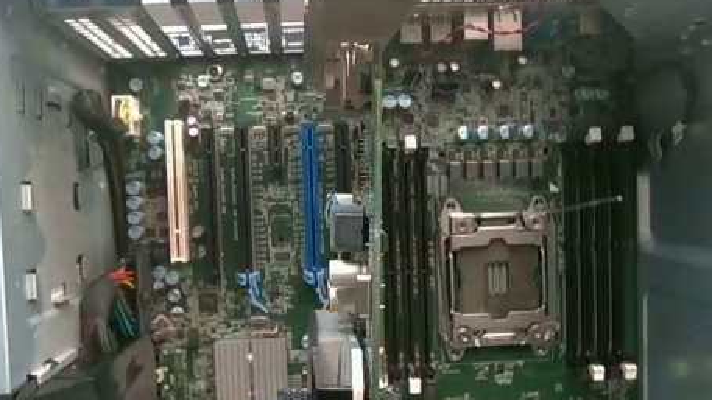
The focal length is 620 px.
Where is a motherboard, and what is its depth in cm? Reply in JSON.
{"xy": [460, 181], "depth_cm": 38.5}
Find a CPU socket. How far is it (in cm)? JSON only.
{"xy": [494, 263], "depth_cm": 38.6}
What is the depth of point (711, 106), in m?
0.316
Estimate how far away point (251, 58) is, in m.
0.380
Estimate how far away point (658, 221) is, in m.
0.372
